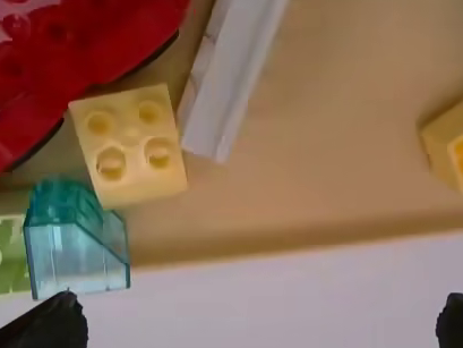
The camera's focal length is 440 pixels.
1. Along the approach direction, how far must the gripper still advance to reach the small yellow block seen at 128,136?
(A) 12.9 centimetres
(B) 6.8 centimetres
B
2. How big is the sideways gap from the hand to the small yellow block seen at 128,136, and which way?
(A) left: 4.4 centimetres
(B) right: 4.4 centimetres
A
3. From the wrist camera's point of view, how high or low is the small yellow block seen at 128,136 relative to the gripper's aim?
up: 1.3 centimetres
